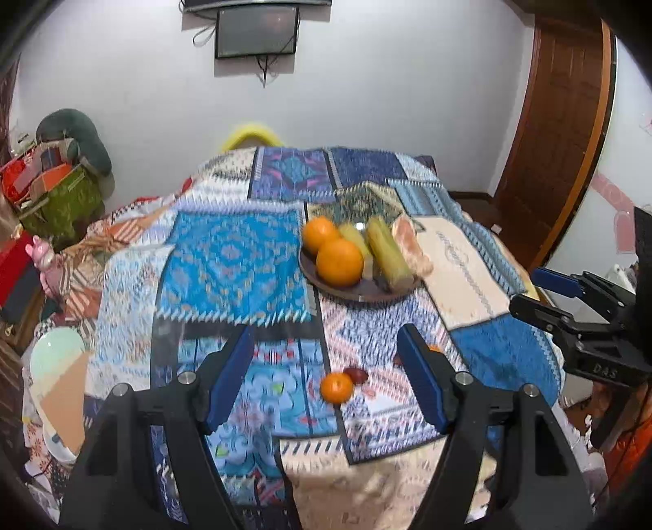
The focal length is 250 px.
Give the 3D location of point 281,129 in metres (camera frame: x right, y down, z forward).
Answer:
(-0.252, -0.739, 1.227)

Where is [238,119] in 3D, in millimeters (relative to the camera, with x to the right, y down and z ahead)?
(-468, -762, 1116)

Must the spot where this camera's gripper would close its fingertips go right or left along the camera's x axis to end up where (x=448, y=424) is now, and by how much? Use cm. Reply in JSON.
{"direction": "right", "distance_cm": 3.5}

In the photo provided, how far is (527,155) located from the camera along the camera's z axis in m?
1.447

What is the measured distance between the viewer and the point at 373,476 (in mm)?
165

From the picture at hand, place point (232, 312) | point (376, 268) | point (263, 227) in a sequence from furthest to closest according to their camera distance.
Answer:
point (263, 227) → point (376, 268) → point (232, 312)

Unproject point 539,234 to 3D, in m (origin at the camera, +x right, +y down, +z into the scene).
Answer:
(1.732, -0.232, 1.484)

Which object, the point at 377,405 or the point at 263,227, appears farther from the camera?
the point at 263,227

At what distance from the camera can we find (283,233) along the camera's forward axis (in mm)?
432

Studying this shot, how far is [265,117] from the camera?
1156 mm

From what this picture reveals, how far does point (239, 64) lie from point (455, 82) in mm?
1369

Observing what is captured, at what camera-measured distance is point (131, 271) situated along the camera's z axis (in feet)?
0.920

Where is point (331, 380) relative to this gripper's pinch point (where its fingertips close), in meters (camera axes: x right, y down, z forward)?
(0.005, 0.082, 0.099)

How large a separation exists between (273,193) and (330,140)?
40.03 inches

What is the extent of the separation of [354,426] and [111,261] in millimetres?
403

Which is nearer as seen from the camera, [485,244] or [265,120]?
[485,244]

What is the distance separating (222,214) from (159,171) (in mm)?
1096

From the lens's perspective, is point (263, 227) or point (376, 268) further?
point (263, 227)

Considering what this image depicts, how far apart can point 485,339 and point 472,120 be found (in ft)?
6.138

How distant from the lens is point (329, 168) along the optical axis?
0.643 m

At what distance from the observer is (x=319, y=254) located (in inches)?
13.12

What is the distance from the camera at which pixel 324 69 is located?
41.06 inches

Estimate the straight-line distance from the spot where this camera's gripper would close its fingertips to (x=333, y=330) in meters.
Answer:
0.178

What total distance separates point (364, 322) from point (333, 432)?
14.7 cm

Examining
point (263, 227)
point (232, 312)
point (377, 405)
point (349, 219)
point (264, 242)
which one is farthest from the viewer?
point (349, 219)

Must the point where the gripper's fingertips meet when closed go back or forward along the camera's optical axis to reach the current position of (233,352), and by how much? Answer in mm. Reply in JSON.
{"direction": "back", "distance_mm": 44}

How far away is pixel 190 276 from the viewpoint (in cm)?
30.7
